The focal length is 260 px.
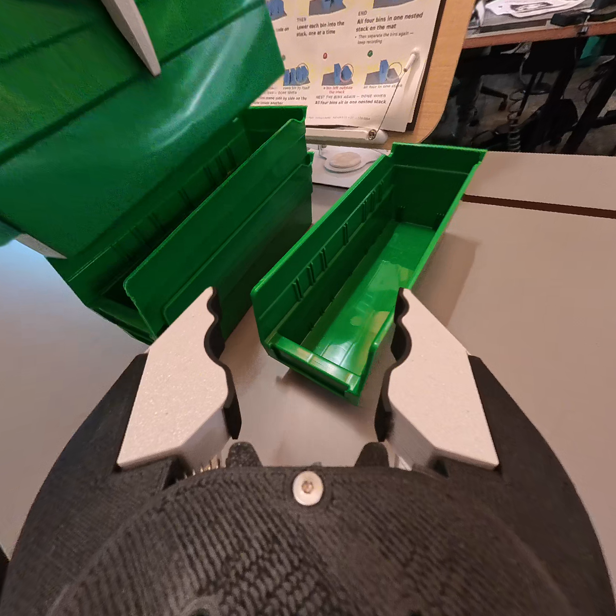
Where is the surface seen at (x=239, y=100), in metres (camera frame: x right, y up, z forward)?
(-0.057, 0.172, 0.215)

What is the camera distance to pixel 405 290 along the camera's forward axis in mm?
124

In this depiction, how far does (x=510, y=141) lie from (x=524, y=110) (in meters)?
1.395

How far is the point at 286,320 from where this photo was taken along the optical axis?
242 millimetres

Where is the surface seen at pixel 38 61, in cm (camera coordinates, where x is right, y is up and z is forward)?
(-13.4, 12.3, 12.8)

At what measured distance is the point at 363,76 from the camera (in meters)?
0.338

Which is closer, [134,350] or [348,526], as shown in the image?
[348,526]

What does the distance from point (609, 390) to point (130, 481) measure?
1.077ft

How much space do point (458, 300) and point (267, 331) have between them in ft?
0.703

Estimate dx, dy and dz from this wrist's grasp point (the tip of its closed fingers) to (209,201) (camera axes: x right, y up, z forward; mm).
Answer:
(-81, 74, 61)

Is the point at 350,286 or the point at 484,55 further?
the point at 484,55

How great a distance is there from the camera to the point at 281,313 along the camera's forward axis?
23.6 centimetres

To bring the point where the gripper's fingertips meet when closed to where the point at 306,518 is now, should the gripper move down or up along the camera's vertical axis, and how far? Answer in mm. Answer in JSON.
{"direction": "down", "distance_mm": 52}

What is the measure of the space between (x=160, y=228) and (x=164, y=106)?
13.2cm

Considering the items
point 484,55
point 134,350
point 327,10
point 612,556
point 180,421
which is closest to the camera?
point 180,421

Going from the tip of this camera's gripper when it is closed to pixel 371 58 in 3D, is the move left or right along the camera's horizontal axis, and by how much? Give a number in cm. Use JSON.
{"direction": "right", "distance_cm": 8.0}

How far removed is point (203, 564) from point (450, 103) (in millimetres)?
3216

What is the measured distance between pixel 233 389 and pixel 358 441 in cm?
18.0

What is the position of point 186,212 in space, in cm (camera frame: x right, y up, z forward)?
(-14.1, 11.2, 30.1)

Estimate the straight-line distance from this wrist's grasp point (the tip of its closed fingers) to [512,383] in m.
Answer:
0.210

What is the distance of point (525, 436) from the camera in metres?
0.063

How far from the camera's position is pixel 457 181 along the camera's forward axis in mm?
310

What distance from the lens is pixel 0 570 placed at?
0.656 feet

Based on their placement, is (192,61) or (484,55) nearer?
(192,61)

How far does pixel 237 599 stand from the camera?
0.038 meters

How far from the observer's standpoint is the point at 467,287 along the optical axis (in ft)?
0.974

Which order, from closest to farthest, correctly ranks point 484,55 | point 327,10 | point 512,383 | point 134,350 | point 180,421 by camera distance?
1. point 180,421
2. point 512,383
3. point 134,350
4. point 327,10
5. point 484,55
